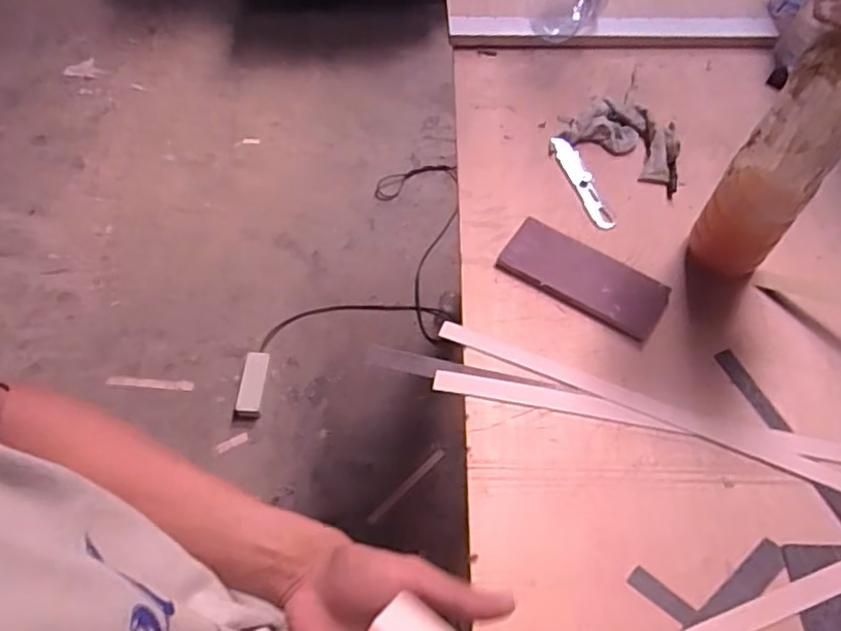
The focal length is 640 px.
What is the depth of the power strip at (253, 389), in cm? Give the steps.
Edge pixels: (258, 352), (245, 417)
Physical span parallel to the image plane ~ 16.2 cm
Span in pixels = sqrt((258 - 245)**2 + (417 - 352)**2) = 66 px
Distance from the camera = focal length * physical span / span in pixels = 640 * 16.2 / 66 = 157.1 cm
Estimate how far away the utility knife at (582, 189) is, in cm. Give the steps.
Edge pixels: (555, 136), (610, 229)
Physical span parallel to the image plane ~ 13.6 cm
Span in pixels = sqrt((610 - 555)**2 + (229 - 136)**2) = 108 px
Distance from the camera = focal length * physical span / span in pixels = 640 * 13.6 / 108 = 80.6 cm
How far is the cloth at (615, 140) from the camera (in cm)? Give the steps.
Edge pixels: (559, 118), (678, 183)
Physical span parallel to the image plane ~ 17.7 cm
Span in pixels = sqrt((678 - 559)**2 + (183 - 118)**2) = 136 px
Distance from the camera = focal length * physical span / span in pixels = 640 * 17.7 / 136 = 83.3 cm
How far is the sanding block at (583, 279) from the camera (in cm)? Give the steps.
Edge pixels: (510, 238), (662, 316)
Physical span parallel to the image plane ~ 19.3 cm
Span in pixels = sqrt((662 - 510)**2 + (316 - 238)**2) = 171 px
Distance from the camera = focal length * physical span / span in pixels = 640 * 19.3 / 171 = 72.2 cm
